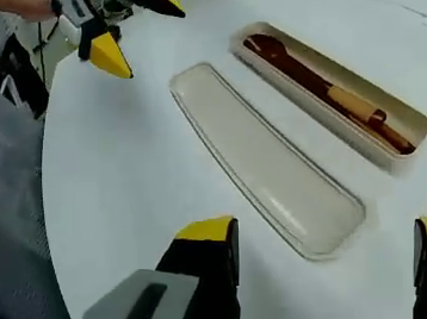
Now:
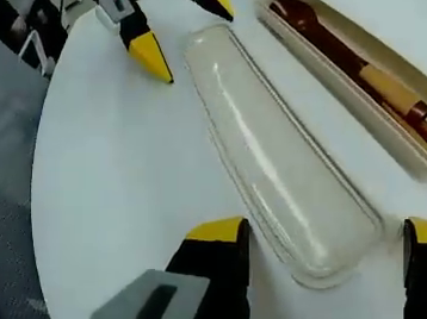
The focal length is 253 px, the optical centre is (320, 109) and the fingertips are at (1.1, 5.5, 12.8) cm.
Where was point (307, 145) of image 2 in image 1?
[292, 154]
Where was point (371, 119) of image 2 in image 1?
[340, 128]
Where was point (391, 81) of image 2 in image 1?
[353, 97]
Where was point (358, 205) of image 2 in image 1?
[341, 194]
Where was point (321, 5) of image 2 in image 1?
[288, 38]
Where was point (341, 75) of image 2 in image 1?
[311, 96]
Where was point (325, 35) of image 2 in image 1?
[294, 64]
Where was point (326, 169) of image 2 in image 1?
[310, 170]
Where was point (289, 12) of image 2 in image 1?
[261, 47]
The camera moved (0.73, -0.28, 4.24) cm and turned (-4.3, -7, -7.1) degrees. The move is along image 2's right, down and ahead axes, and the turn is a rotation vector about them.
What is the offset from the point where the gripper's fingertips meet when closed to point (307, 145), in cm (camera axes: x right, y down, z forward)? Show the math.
Same point in image 1: (292, 154)
Lens distortion: small
With the camera's turn undone = (292, 154) rotated by (4.3, 7, 7.1) degrees = (319, 133)
Parallax in x = 319 - 307 = 12 px
Pixels from centre = 319 - 320 = -1 px
Depth = (focal length · move right - pixels from centre · move ahead) / parallax = (253 · 0.73 - (-1) · 4.24) / 12 = (184.69 - (-4.24)) / 12 = 188.93 / 12 = 15.7 cm
Right of the camera = (x - centre x) · depth / focal length = (307 - 320) · 15.7 / 253 = -0.8 cm
Down from the camera = (y - centre y) · depth / focal length = (145 - 109) · 15.7 / 253 = 2.2 cm
Offset = (right, down, depth) - fingertips = (-0.8, 2.2, 15.7) - (1.1, 5.5, 12.8) = (-1.9, -3.3, 2.9) cm
If I closed now, would that point be between the fingertips? no
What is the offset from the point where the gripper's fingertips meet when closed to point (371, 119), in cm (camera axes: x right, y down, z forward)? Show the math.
Same point in image 1: (340, 128)
Lens distortion: small
With the camera's turn undone = (340, 128) rotated by (4.3, 7, 7.1) degrees = (370, 113)
Parallax in y = 113 - 119 = -6 px, too small to triangulate
Depth by eye ≈ 16.0 cm
Right of the camera = (x - centre x) · depth / focal length = (371 - 320) · 16.0 / 253 = 3.2 cm
Down from the camera = (y - centre y) · depth / focal length = (119 - 109) · 16.0 / 253 = 0.6 cm
Offset = (right, down, depth) - fingertips = (3.2, 0.6, 16.0) - (1.1, 5.5, 12.8) = (2.1, -4.9, 3.2) cm
If I closed now, would that point be between the fingertips? no
